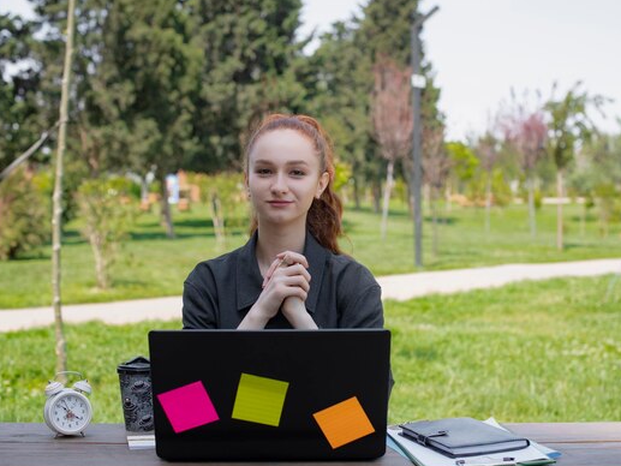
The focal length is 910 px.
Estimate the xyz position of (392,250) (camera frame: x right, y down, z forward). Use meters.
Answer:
(1.87, 0.40, 20.74)

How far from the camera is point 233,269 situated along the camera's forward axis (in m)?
2.41

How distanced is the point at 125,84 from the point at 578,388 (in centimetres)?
2013

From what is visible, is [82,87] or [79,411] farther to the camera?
[82,87]

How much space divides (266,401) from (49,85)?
24126mm

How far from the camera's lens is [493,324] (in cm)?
952

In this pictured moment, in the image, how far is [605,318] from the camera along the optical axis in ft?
31.7

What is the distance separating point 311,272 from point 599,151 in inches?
1408

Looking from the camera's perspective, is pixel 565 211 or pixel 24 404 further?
pixel 565 211

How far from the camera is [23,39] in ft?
82.3

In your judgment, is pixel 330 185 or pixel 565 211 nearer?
pixel 330 185

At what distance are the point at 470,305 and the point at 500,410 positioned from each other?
5.30m

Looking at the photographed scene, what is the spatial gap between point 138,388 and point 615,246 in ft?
71.0

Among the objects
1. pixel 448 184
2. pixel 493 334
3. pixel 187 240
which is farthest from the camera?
pixel 448 184

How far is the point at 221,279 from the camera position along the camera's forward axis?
7.84ft

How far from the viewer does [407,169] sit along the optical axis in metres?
36.2

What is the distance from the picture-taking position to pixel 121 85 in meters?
24.5

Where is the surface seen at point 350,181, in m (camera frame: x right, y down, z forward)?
(1.75, -2.26, 40.12)

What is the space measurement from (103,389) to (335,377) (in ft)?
15.5

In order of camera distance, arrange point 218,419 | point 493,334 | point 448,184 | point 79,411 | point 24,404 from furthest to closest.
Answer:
point 448,184 → point 493,334 → point 24,404 → point 79,411 → point 218,419

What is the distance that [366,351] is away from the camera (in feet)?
5.84

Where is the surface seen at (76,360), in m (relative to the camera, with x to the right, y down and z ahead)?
(-1.83, 1.00, 7.16)

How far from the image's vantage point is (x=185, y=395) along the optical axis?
5.96 feet
